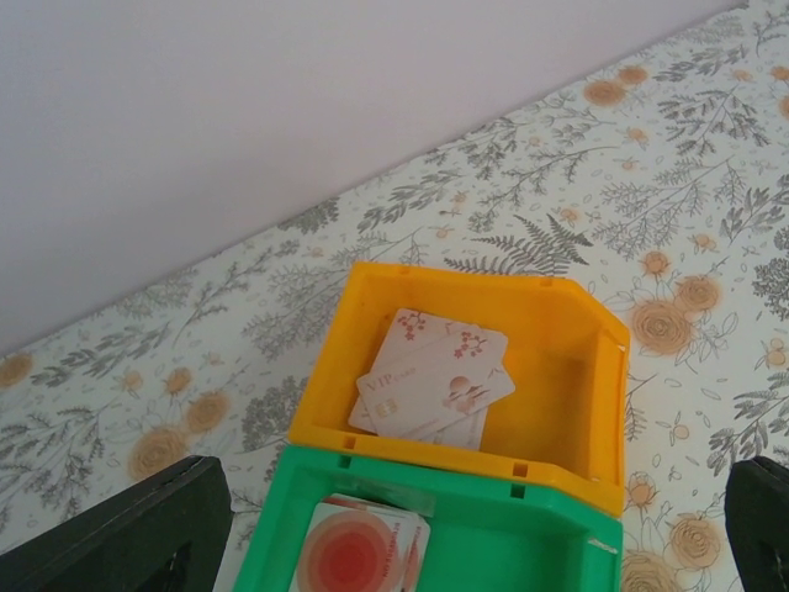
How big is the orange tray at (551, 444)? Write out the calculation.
Real size ≈ 18.0 cm
Edge pixels: (327, 338), (623, 404)
Size in the image = √((623 - 327)² + (404 - 338)²) = 303 px
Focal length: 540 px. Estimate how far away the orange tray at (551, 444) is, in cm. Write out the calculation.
Depth = focal length · real size / size in the image = 540 · 18.0 / 303 = 32.1 cm
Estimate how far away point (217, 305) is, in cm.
43.1
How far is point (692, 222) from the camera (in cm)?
43.1
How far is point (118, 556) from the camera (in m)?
0.068
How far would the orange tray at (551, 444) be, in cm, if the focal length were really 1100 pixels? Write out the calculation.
Depth = focal length · real size / size in the image = 1100 · 18.0 / 303 = 65.3 cm
